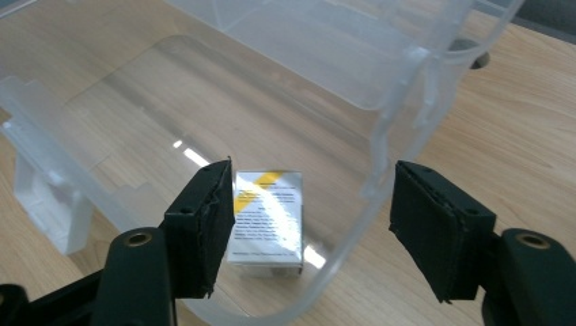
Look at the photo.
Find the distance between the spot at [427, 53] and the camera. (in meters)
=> 0.114
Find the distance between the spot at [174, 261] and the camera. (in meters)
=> 0.072
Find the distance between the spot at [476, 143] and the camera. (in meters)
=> 0.266
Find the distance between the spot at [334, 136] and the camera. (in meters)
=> 0.273
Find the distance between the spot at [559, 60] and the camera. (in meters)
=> 0.316
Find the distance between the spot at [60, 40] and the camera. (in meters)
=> 0.360
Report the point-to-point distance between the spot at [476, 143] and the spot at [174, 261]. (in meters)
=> 0.280
